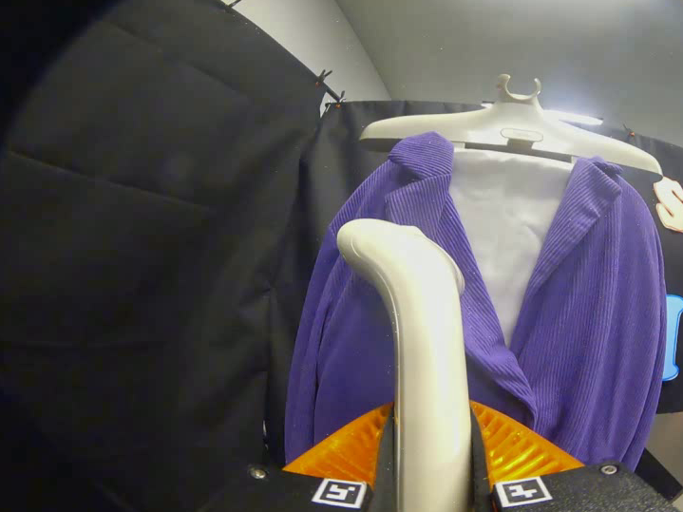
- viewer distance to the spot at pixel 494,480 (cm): 6.2
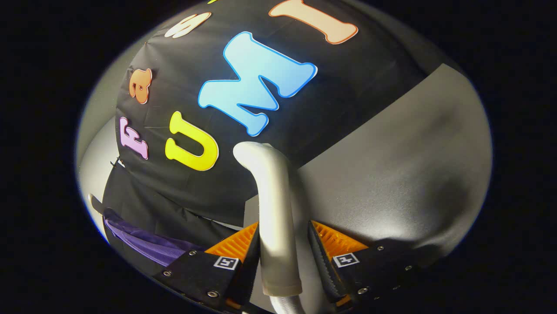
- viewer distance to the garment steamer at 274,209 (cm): 12.3
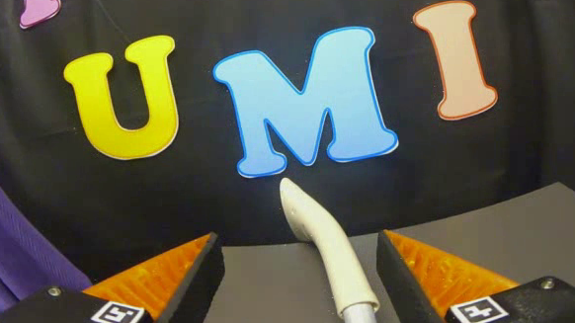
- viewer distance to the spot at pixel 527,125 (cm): 65.4
